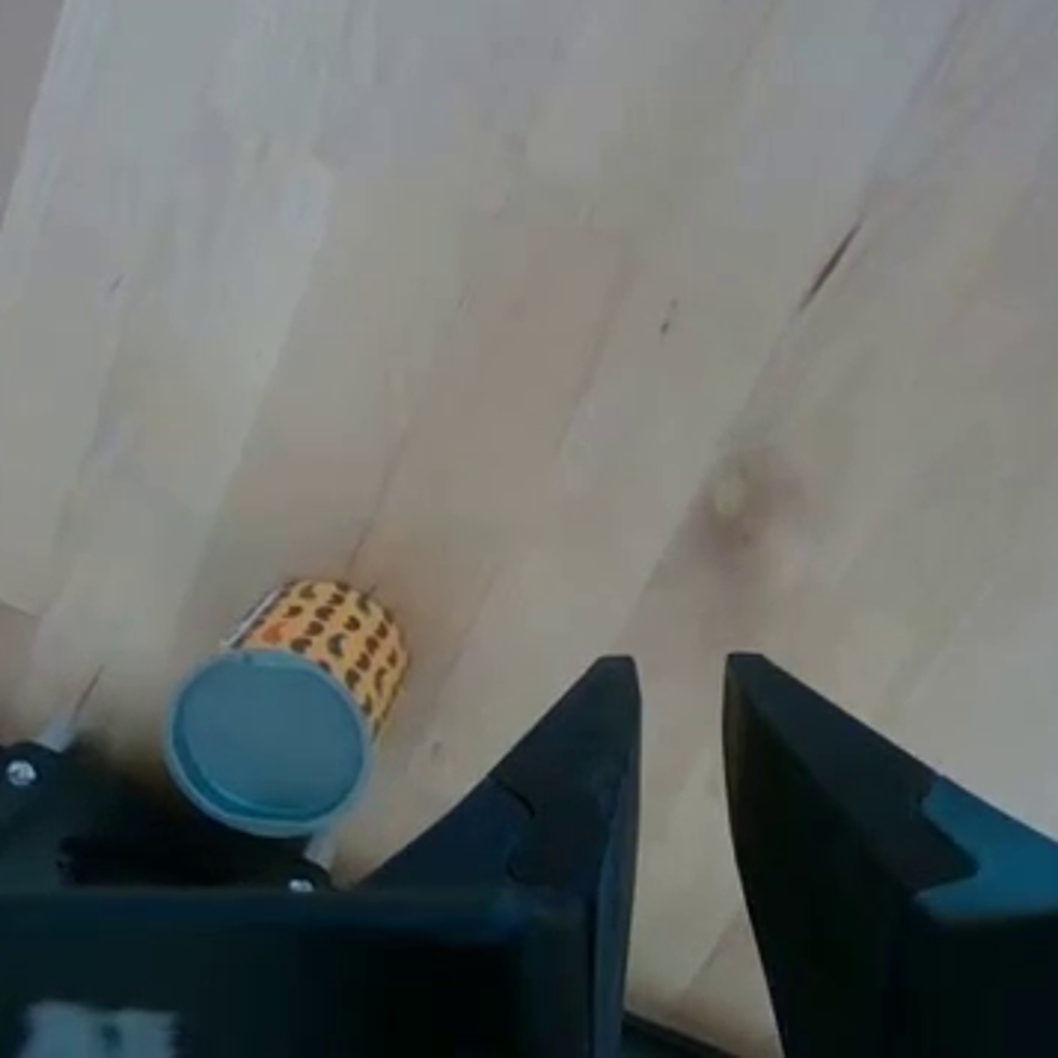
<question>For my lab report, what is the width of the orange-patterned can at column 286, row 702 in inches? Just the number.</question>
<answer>2.2</answer>
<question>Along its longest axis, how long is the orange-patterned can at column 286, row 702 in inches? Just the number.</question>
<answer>3.3</answer>
